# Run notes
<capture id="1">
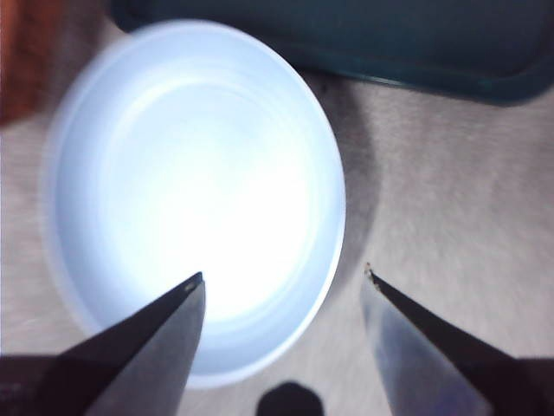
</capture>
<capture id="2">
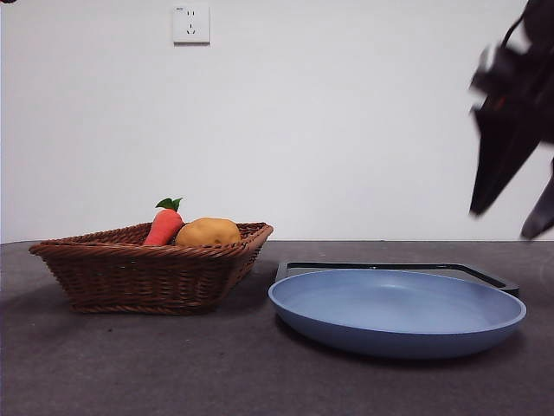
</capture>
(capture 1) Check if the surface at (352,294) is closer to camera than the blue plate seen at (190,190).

yes

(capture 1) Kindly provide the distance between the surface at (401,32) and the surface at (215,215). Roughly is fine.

Going straight from the surface at (401,32) to the surface at (215,215) covers 143 mm.

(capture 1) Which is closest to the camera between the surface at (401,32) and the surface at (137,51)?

Out of the surface at (401,32) and the surface at (137,51), closest to the camera is the surface at (401,32).

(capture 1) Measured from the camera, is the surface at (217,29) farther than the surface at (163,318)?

yes

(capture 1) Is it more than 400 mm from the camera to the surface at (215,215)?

no

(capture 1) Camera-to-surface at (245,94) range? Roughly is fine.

The surface at (245,94) appears at a camera distance of 231 mm.

